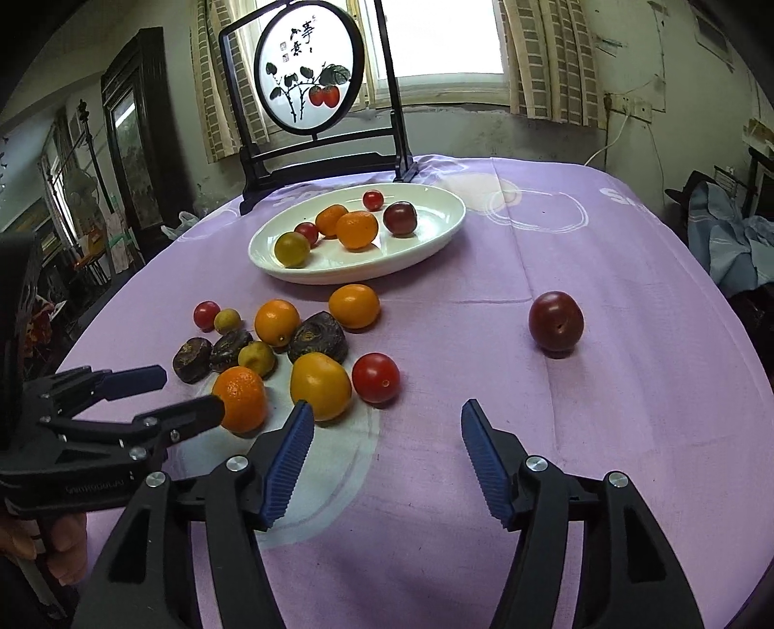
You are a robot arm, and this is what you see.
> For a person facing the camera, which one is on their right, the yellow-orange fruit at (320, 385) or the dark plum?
the yellow-orange fruit
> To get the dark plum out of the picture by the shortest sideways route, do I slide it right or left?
right
